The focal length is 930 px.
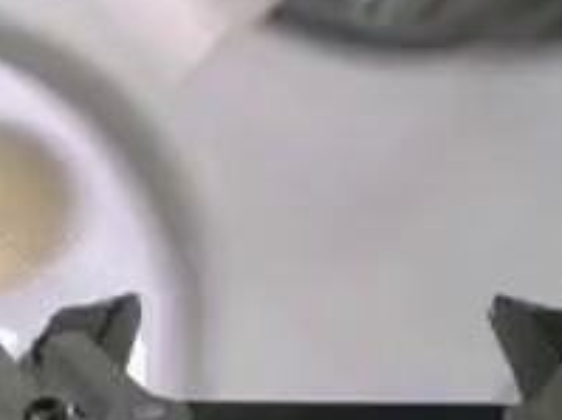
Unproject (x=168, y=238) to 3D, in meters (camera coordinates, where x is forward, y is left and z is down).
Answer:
(0.494, 0.060, 0.014)

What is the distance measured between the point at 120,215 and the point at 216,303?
7.3 centimetres

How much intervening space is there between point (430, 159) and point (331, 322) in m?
0.11

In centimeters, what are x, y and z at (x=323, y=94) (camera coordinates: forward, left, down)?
(50.7, -2.3, -6.4)

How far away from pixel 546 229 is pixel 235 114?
0.659 feet

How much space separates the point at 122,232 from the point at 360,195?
0.438ft

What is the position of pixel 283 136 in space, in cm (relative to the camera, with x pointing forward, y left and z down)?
(50.5, -0.1, -4.1)

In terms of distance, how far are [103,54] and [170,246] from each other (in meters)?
0.11

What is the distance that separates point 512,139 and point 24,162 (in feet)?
0.90

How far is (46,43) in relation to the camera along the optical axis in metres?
0.46

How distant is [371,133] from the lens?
51.7 centimetres

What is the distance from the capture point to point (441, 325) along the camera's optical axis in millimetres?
546

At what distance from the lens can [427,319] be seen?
0.54 m

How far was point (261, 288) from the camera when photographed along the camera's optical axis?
51.4cm

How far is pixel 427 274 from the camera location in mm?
539

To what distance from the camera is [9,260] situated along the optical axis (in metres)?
0.47

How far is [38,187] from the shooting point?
46.5cm

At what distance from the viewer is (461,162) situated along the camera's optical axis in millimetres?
534
